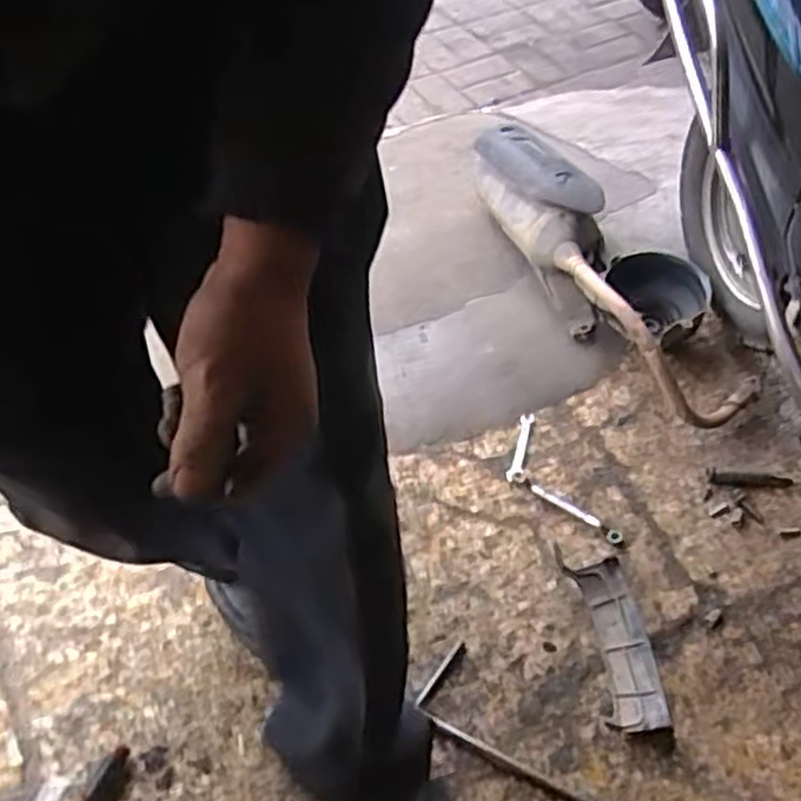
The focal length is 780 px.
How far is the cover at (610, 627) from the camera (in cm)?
91.3
